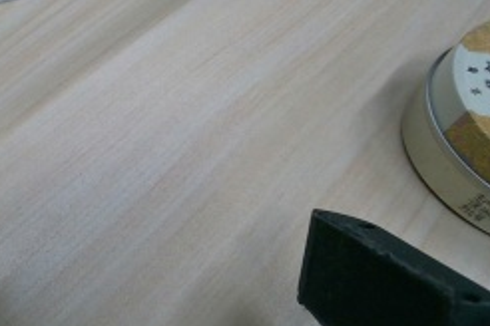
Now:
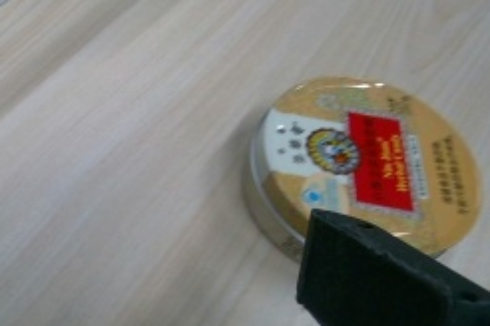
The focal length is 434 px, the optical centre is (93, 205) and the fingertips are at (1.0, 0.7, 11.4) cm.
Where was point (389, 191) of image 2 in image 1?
out of view
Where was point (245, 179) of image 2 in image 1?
[407, 132]
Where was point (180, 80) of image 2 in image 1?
[320, 26]
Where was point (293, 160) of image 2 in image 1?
out of view
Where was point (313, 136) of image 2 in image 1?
out of view
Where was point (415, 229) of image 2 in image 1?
out of view
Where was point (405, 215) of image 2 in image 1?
out of view
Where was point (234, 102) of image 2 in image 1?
[384, 52]
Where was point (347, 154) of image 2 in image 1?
out of view
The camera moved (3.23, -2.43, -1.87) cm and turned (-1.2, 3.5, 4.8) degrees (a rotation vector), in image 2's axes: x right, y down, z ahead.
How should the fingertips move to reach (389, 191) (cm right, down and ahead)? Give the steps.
Same point in image 1: out of view, so can't triangulate
Depth by eye ~ 13.4 cm
Right of the camera = (x - centre x) * depth / focal length = (389 - 93) * 13.4 / 434 = 9.1 cm
Down from the camera = (y - centre y) * depth / focal length = (191 - 205) * 13.4 / 434 = -0.4 cm
Offset = (right, down, depth) - fingertips = (9.1, -0.4, 13.4) - (1.0, 0.7, 11.4) = (8.1, -1.1, 2.0) cm
Between the fingers? no
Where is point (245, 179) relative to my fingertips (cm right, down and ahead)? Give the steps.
Same point in image 1: (407, 132)
Lens distortion: small
With the camera's turn undone = (407, 132) rotated by (1.2, -3.5, -4.8) degrees = (362, 102)
Disparity in x = 362 - 245 = 117 px
Pixels from centre = 362 - 93 = 269 px
Depth = (focal length * move right - pixels from centre * move ahead) / disparity = (434 * 3.23 - 269 * (-1.87)) / 117 = (1401.82 - (-503.03)) / 117 = 1904.85 / 117 = 16.3 cm
Right of the camera = (x - centre x) * depth / focal length = (245 - 93) * 16.3 / 434 = 5.7 cm
Down from the camera = (y - centre y) * depth / focal length = (179 - 205) * 16.3 / 434 = -1.0 cm
Offset = (right, down, depth) - fingertips = (5.7, -1.0, 16.3) - (1.0, 0.7, 11.4) = (4.7, -1.7, 4.9) cm
Between the fingers? no
